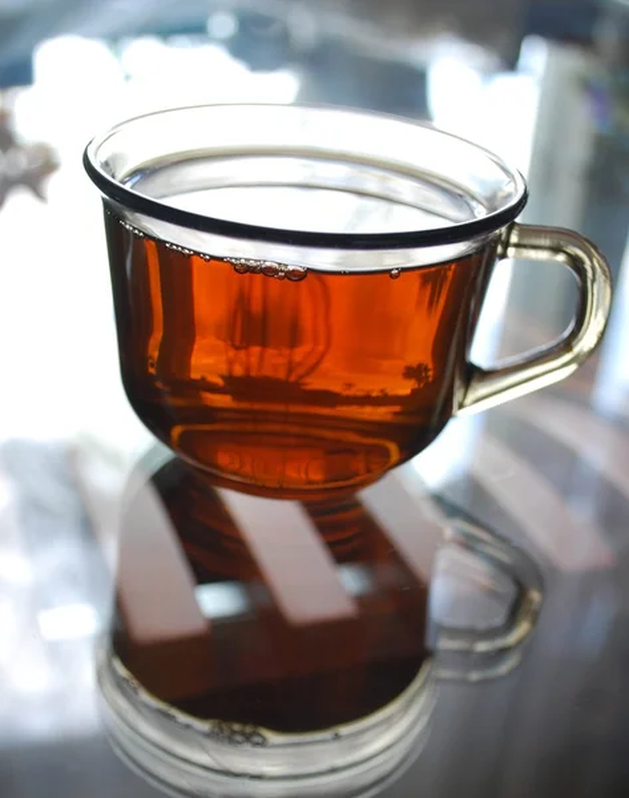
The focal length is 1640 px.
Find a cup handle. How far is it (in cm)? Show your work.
Position in the image: (575, 335)
Opposite edges: (507, 400), (584, 238)
Span in pixels = sqrt((584 - 507)^2 + (400 - 238)^2) = 179 px
Physical span: about 3.8 cm
Distance from the camera = focal length * physical span / span in pixels = 1640 * 3.8 / 179 = 34.8 cm
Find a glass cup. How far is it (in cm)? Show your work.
Position in the image: (317, 289)
Opposite edges: (109, 261), (604, 325)
Span in pixels = sqrt((604 - 109)^2 + (325 - 261)^2) = 499 px
Physical span: about 10.0 cm
Distance from the camera = focal length * physical span / span in pixels = 1640 * 10.0 / 499 = 32.9 cm
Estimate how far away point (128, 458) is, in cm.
37.2
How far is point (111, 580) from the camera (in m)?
0.326
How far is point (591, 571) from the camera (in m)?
0.348
